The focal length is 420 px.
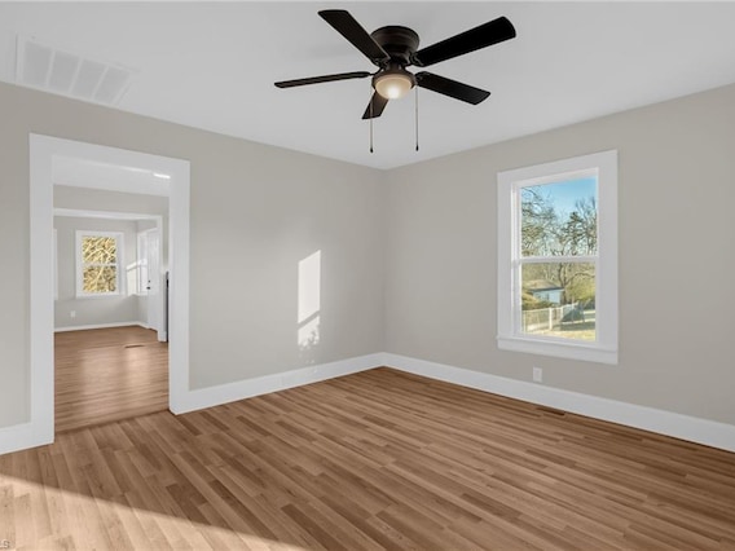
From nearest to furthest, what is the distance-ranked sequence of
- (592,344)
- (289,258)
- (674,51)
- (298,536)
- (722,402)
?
(298,536) → (674,51) → (722,402) → (592,344) → (289,258)

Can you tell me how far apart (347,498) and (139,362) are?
15.2ft

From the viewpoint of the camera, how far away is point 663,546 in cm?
201

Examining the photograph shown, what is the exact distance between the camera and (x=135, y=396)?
4.32m

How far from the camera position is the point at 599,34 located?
238 cm

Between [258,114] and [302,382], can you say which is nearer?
[258,114]

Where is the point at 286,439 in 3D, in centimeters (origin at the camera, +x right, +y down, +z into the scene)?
(-63, 128, 328)

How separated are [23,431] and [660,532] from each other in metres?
4.11

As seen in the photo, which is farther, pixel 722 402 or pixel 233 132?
pixel 233 132

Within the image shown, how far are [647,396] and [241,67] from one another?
3974mm

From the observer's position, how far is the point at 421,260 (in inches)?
207

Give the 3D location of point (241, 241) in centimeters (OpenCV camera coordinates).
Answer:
(-129, -35, 428)

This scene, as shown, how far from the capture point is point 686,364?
325cm

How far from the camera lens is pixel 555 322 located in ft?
13.4

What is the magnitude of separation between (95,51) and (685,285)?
443cm

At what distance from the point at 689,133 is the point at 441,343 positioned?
304 cm

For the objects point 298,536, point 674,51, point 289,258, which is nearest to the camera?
point 298,536

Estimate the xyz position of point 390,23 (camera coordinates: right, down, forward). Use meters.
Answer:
(0.12, -1.36, 2.27)

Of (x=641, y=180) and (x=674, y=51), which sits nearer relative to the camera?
(x=674, y=51)

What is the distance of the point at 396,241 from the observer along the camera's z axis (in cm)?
559

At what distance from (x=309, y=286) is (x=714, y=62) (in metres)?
3.95

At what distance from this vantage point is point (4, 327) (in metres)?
3.02

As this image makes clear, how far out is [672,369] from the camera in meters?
3.32
